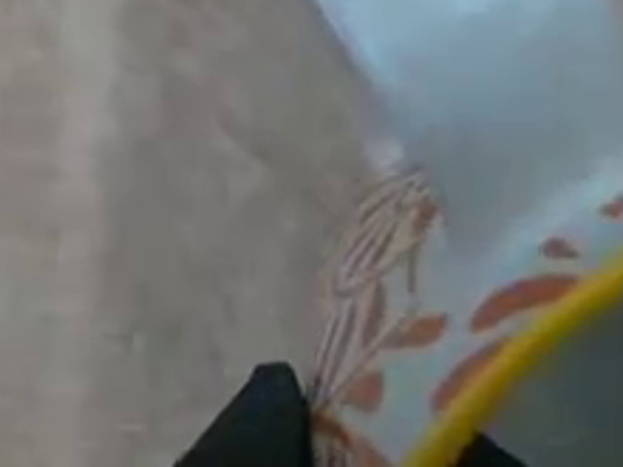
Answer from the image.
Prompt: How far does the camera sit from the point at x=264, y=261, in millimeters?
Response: 170 mm or so.

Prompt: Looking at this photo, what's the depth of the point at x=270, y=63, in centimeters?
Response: Maybe 17.1 cm.

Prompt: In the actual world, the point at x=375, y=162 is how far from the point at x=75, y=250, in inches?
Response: Best guess: 2.3 in.

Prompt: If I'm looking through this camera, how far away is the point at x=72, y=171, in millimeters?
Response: Approximately 168 mm.

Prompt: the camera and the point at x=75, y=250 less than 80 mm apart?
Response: No

